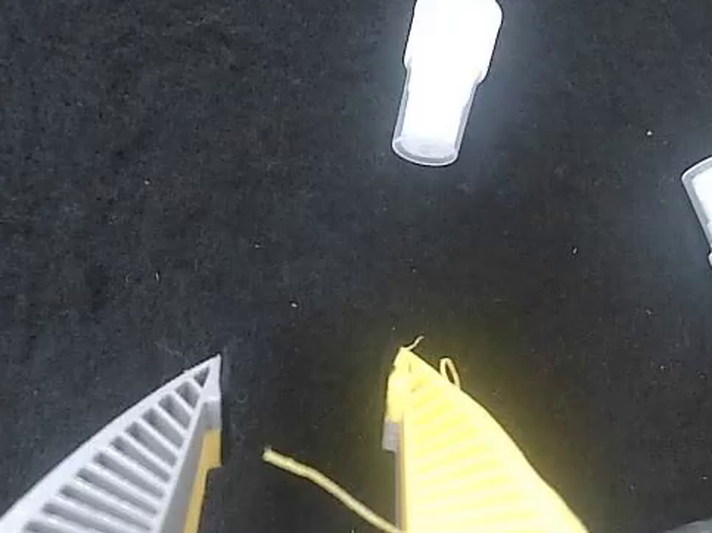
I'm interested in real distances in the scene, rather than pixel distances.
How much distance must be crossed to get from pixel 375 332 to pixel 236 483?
51 millimetres

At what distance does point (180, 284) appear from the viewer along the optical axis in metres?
0.165

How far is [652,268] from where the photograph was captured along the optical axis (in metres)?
0.196

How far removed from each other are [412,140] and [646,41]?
3.41 inches

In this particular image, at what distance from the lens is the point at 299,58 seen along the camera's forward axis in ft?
0.617

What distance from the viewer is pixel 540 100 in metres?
0.202

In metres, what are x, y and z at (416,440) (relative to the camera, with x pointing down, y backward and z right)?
(0.029, -0.111, 0.010)

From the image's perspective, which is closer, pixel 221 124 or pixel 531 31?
pixel 221 124

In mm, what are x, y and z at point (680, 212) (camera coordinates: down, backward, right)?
(-15, -202, 93)

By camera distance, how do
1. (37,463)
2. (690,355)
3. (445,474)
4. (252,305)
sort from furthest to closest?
(690,355), (252,305), (37,463), (445,474)

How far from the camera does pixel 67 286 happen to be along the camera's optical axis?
0.518 ft

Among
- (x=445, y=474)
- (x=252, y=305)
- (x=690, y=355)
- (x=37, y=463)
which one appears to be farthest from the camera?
(x=690, y=355)

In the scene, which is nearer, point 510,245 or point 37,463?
point 37,463

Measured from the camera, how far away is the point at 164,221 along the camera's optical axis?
0.550 feet

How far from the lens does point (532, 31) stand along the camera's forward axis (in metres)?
0.207

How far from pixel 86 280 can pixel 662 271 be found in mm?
156

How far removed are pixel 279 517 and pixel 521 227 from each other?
0.101m

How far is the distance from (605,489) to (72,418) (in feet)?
0.439

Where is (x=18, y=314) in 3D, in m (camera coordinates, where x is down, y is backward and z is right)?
(0.011, -0.154, -0.080)

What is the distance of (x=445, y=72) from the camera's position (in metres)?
0.185

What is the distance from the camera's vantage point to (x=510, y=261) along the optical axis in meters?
0.187

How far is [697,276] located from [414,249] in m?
0.082

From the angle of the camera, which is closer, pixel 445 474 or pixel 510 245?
pixel 445 474
